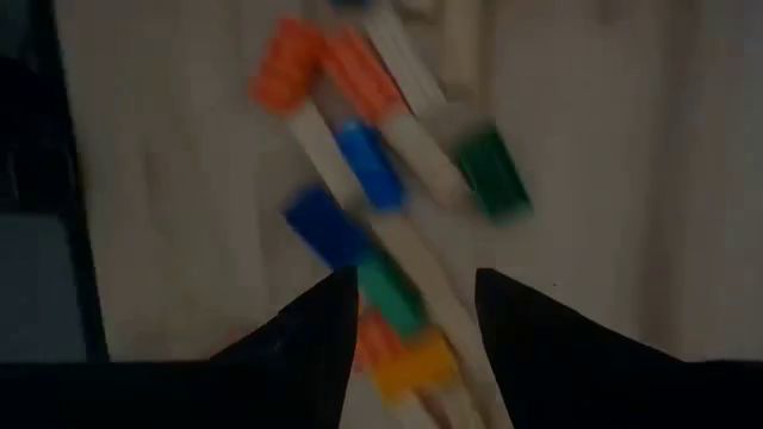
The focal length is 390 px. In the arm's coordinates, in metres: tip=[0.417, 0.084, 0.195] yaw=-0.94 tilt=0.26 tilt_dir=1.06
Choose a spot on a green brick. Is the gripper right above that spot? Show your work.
Green brick: pixel (483, 159)
Spot straight below the gripper: (425, 209)
Error right in the picture ≈ 0.043 m
Error up in the picture ≈ 0.040 m
Picture right, in the arm's axes = (cos(yaw), sin(yaw)) = (cos(-0.94), sin(-0.94)) = (0.590, -0.808)
Picture up, in the arm's axes = (-sin(yaw), cos(yaw)) = (0.808, 0.590)
Move = error right · picture right + error up · picture up = 0.043 · (0.590, -0.808) + 0.040 · (0.808, 0.590) = (0.058, -0.011) m
Target = tip + move = (0.417, 0.084) + (0.058, -0.011) = (0.475, 0.073) m
Distance to move = √(0.058² + (-0.011)²) = 0.059 m
Lined up (within 0.02 m)? 0.059 ≥ 0.02, so no
